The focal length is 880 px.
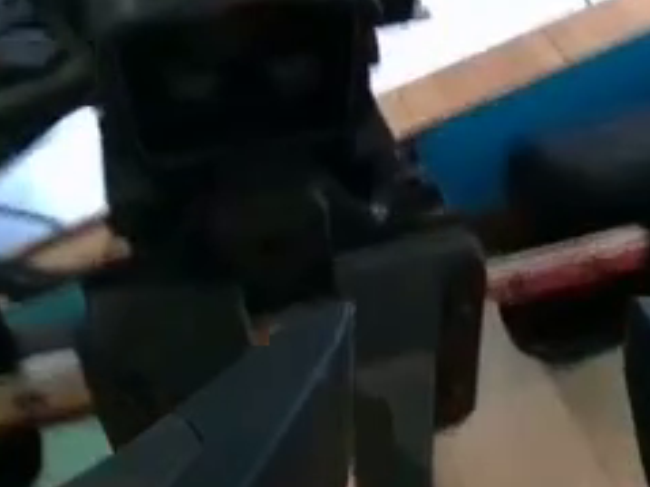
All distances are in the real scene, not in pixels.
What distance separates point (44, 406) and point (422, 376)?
0.245ft

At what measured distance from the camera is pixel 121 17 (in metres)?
0.152

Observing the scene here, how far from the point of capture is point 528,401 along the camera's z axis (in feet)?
1.547

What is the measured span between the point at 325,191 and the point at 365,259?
0.055 ft

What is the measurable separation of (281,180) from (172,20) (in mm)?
39

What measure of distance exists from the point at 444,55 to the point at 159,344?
65.1 centimetres

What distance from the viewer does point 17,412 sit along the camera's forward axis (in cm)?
18.1

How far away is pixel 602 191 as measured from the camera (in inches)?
7.23

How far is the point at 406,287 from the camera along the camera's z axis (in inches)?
6.60

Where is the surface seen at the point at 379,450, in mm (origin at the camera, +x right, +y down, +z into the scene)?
(10, 36, 157)

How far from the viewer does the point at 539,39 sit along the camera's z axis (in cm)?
73.8

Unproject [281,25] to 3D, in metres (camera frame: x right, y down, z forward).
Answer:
(-0.008, -0.040, 0.162)

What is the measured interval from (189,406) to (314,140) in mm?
108

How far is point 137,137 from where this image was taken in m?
0.170

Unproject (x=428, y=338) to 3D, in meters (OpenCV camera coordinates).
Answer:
(0.020, 0.018, 0.170)

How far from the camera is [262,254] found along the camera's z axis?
0.171 meters

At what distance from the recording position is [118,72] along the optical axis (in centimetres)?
15.9
